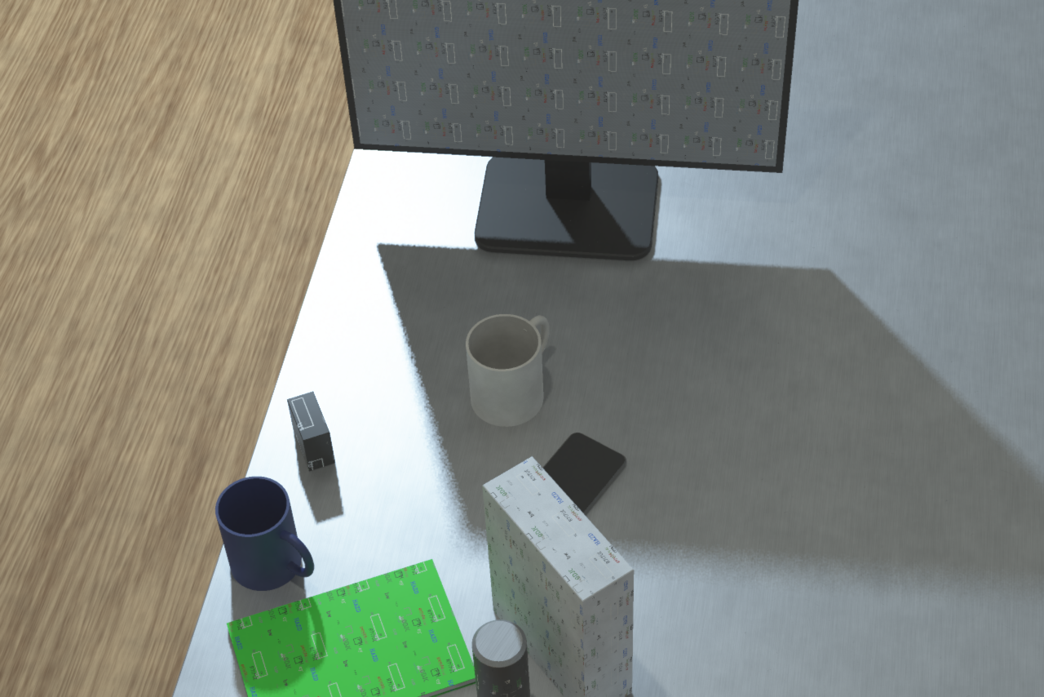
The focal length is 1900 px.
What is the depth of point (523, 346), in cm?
217.3
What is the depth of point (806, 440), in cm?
213.6
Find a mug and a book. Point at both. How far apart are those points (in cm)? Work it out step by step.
Mug: pixel (266, 549), depth ≈ 197.7 cm
Book: pixel (357, 641), depth ≈ 197.3 cm
Offset across the image ≈ 13.5 cm
Depth offset = 197.7 − 197.3 = 0.4 cm
Total distance = √(offset across the image² + depth offset²) = √(13.5² + 0.4²) = 13.5 cm
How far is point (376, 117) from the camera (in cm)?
230.0
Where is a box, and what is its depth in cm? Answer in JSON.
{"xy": [559, 583], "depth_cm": 177.7}
